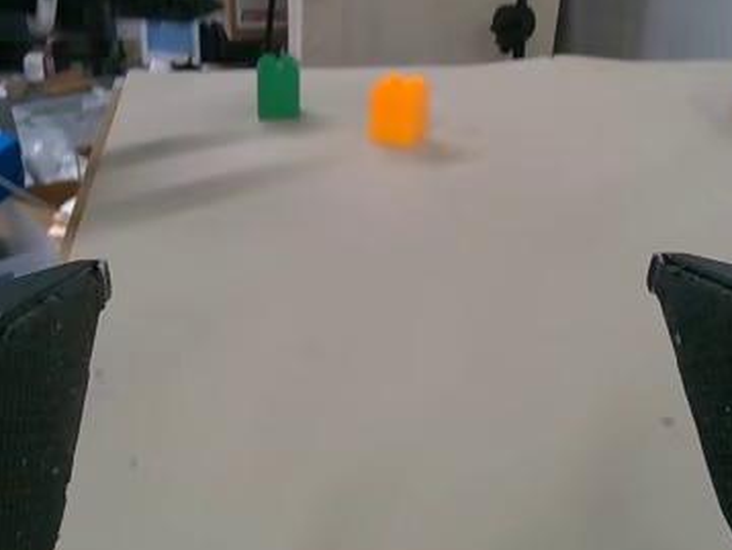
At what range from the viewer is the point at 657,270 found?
10.9 cm

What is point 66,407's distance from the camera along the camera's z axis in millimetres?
90

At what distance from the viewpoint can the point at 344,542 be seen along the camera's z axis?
9.90 inches

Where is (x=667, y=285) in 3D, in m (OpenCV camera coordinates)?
(0.039, 0.001, 0.106)

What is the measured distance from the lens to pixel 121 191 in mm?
468

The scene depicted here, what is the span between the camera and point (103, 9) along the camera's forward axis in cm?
48.3

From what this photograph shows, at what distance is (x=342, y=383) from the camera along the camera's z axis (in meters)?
0.323

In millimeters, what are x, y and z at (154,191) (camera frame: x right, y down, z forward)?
(-125, -50, 470)

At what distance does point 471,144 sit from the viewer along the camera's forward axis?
1.840 feet

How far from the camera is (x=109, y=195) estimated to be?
461mm

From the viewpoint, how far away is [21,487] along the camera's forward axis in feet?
0.247
